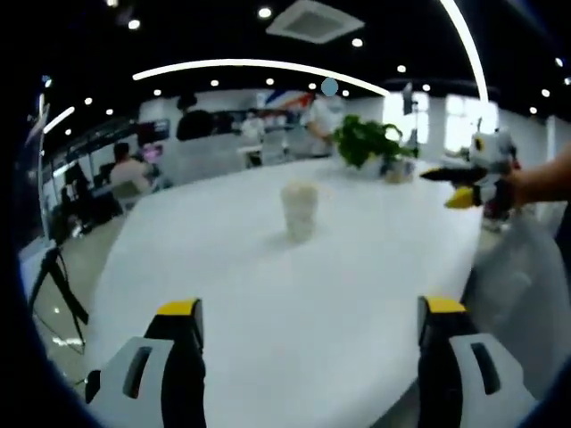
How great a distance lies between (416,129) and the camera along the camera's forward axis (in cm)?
180.6

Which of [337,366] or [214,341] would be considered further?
[214,341]

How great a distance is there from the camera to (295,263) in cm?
32.5

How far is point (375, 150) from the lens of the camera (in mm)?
777

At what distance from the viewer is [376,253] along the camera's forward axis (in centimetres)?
34.2

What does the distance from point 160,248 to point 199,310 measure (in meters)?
0.389

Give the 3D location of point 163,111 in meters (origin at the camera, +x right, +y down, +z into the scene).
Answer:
(-3.635, -2.765, 3.263)

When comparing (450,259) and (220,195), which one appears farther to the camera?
(220,195)

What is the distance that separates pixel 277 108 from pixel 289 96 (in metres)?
0.562

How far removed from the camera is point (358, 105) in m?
5.370

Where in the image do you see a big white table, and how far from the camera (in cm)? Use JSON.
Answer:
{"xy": [268, 294], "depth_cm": 25.9}

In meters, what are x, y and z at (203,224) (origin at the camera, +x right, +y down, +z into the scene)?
(-0.277, 0.013, 0.468)

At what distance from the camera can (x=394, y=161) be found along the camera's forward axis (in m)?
0.766

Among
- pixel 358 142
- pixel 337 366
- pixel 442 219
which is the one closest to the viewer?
pixel 337 366

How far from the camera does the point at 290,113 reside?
16.595 ft

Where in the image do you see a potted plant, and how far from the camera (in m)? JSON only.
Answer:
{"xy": [370, 144], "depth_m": 0.752}

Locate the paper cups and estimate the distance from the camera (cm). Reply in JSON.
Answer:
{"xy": [298, 211], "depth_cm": 35.1}

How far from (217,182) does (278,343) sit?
2.974 feet

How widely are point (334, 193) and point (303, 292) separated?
1.540 feet

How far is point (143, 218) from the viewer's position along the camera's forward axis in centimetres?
51.3
